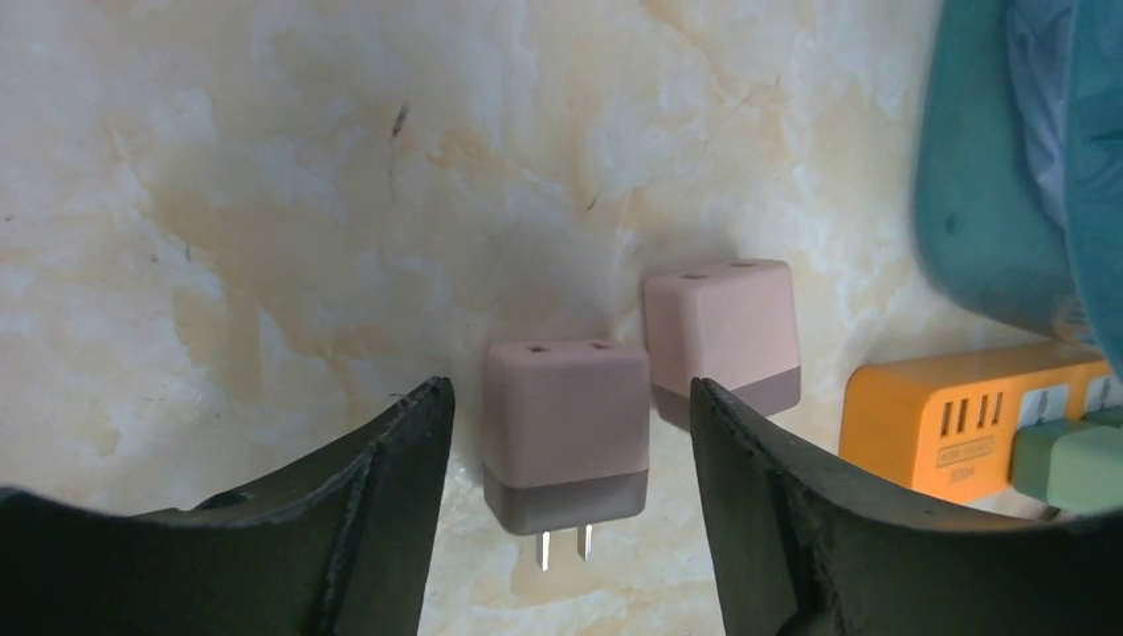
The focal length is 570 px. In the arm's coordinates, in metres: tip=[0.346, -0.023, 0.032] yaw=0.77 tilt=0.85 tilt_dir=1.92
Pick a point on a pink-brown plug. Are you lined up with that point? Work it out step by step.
Pink-brown plug: pixel (563, 418)
Spot straight below the gripper: (570, 392)
Gap right in the image ≈ -0.005 m
Gap up in the image ≈ -0.004 m
Image right, in the arm's axes = (cos(yaw), sin(yaw)) = (cos(0.77), sin(0.77)) = (0.718, 0.696)
Image up, in the arm's axes = (-sin(yaw), cos(yaw)) = (-0.696, 0.718)
Move = gap right * image right + gap up * image up = -0.005 * (0.718, 0.696) + (-0.004) * (-0.696, 0.718) = (-0.001, -0.006) m
New position = tip + move = (0.346, -0.023) + (-0.001, -0.006) = (0.345, -0.029) m
Distance to move = sqrt((-0.001)^2 + (-0.006)^2) = 0.006 m
Lined up (within 0.02 m)? 0.006 < 0.02, so yes
